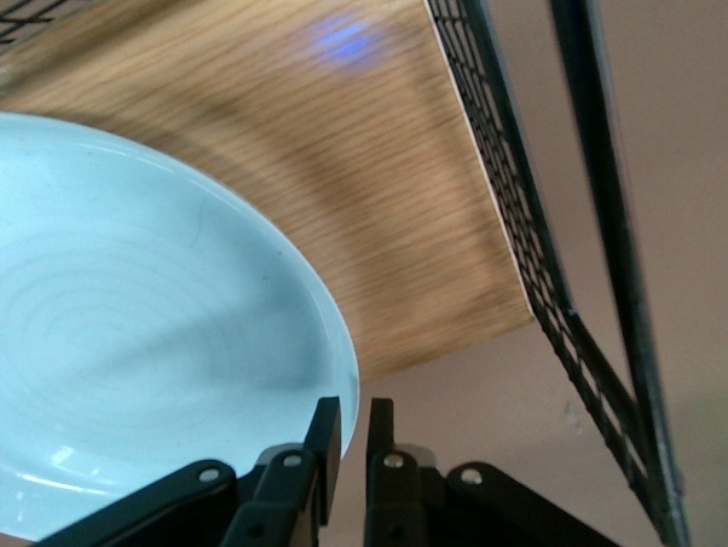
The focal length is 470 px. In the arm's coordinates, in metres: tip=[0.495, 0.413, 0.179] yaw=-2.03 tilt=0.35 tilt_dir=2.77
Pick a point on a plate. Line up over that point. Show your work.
Plate: at (173, 335)
Spot straight below the gripper: (359, 416)
Gap right in the picture ≈ -0.064 m
Gap up in the picture ≈ 0.028 m
Picture right, in the arm's axes = (cos(yaw), sin(yaw)) = (cos(-2.03), sin(-2.03)) = (-0.443, -0.896)
Picture up, in the arm's axes = (-sin(yaw), cos(yaw)) = (0.896, -0.443)
Move = gap right × picture right + gap up × picture up = -0.064 × (-0.443, -0.896) + 0.028 × (0.896, -0.443) = (0.053, 0.045) m
Target = tip + move = (0.495, 0.413) + (0.053, 0.045) = (0.548, 0.458) m
Length of the move = √(0.053² + 0.045²) = 0.070 m
Lined up before the move (within 0.02 m)? 0.070 ≥ 0.02, so no
